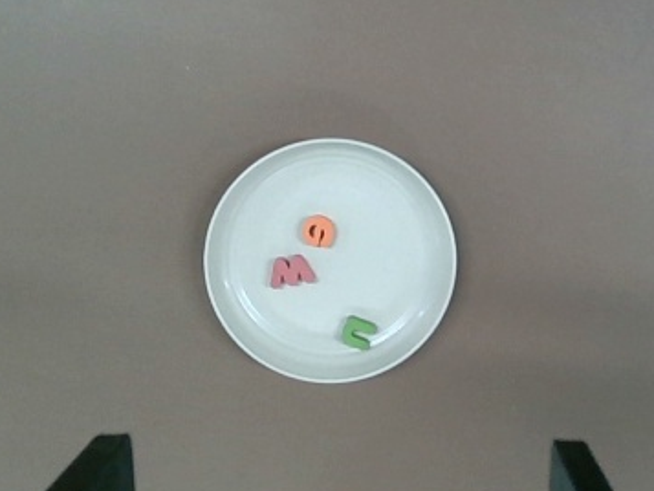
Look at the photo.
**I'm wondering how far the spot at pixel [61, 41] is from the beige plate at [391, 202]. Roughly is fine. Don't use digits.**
twenty-nine centimetres

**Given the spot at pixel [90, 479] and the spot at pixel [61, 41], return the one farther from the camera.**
the spot at pixel [61, 41]

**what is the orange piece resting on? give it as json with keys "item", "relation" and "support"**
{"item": "orange piece", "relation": "on", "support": "plate"}

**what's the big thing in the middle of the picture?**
a round, pale plate

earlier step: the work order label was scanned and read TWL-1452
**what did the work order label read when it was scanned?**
the work order label read TWL-1452.

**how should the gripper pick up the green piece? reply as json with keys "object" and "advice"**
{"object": "green piece", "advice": "pinch it gently by its sides and lift straight up, since it's small and could slide"}

